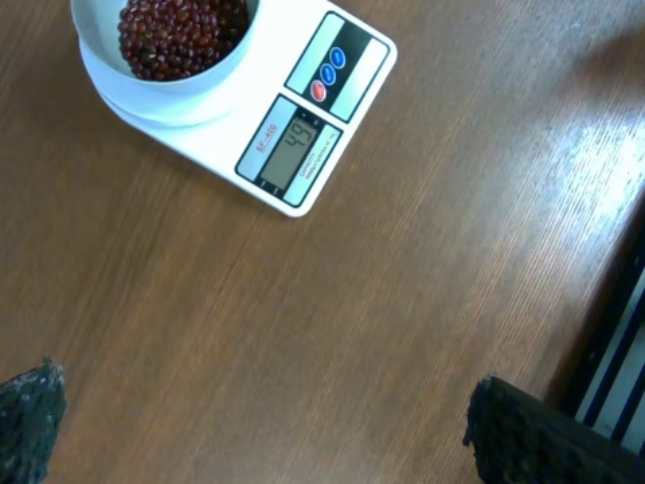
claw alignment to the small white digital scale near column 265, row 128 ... Left by 6 millimeters and up by 7 millimeters.
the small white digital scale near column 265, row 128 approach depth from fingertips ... 254 millimeters.
